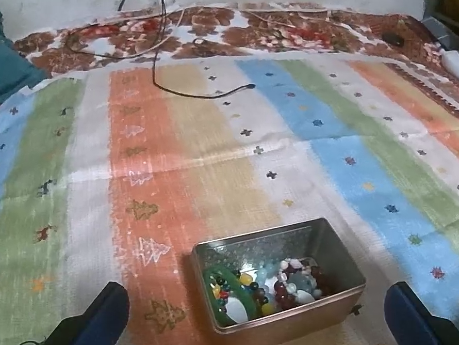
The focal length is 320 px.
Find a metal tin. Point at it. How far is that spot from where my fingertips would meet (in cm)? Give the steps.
Where the fingertips would meet: pixel (255, 281), depth ≈ 13.1 cm
Metal tin: pixel (312, 238), depth ≈ 33.5 cm
Forward = object depth - fingertip depth = 33.5 - 13.1 = 20.4 cm
Right of the fingertips ≈ 6.0 cm
Down from the fingertips ≈ 0.9 cm
Distance = √(forward² + right² + down²) = √(20.4² + 6.0² + 0.9²) = 21.3 cm
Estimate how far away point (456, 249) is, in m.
0.384
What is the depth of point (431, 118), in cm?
68.7
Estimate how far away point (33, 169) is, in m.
0.414
